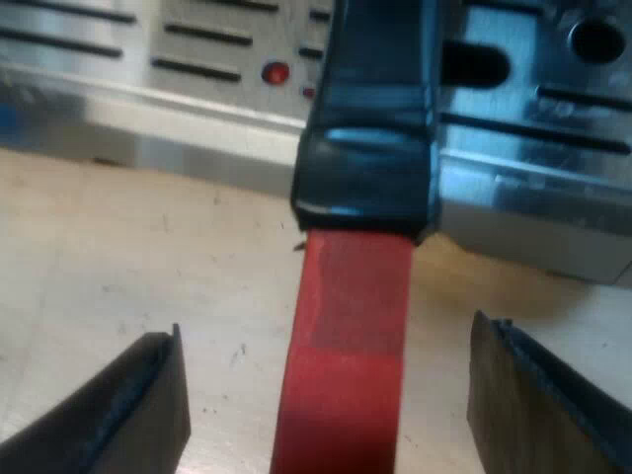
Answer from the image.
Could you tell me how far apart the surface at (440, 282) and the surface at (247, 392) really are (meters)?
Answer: ~0.094 meters
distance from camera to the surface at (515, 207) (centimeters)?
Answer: ~20.9 centimeters
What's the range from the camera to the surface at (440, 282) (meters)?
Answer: ~0.257 meters
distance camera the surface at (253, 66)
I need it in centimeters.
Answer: ~23.0 centimeters
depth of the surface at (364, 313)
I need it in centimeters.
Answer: ~10.6 centimeters
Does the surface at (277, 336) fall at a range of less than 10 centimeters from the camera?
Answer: nope
